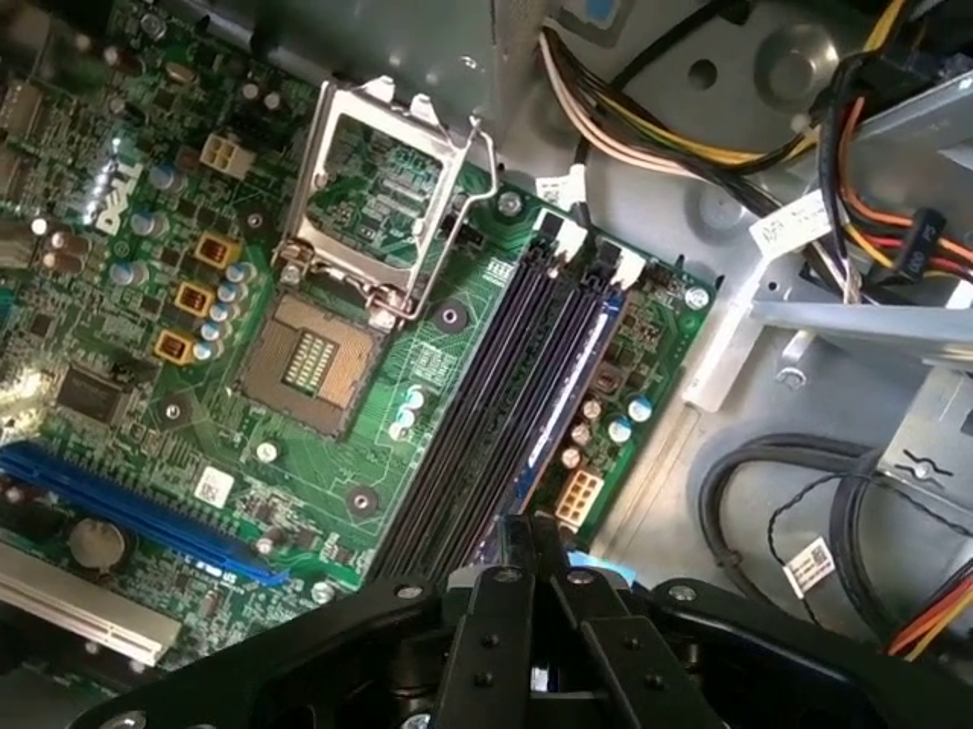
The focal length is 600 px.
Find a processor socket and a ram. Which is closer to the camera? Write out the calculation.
Processor socket: at (310, 357), depth ≈ 21.2 cm
Ram: at (581, 374), depth ≈ 18.8 cm
Comparison: 18.8 < 21.2
Closer: ram
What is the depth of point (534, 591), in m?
0.115
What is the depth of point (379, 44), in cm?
15.4
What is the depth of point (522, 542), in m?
0.143
